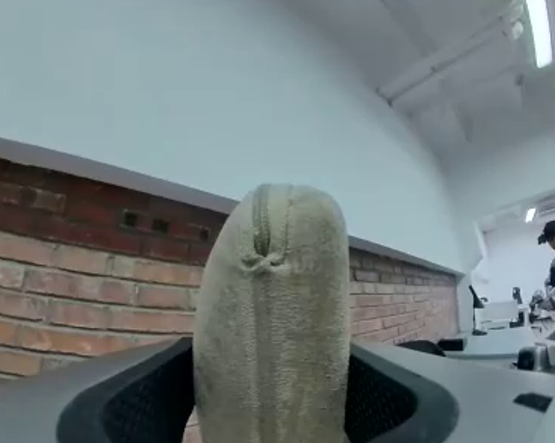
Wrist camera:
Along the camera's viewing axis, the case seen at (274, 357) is 7.1 centimetres out.
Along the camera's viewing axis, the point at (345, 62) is 135.3 centimetres out.
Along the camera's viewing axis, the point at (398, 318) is 114.7 centimetres out.
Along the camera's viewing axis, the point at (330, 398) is 7.1 centimetres out.
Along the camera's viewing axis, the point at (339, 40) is 137.8 centimetres out.
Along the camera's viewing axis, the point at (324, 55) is 115.4 centimetres out.
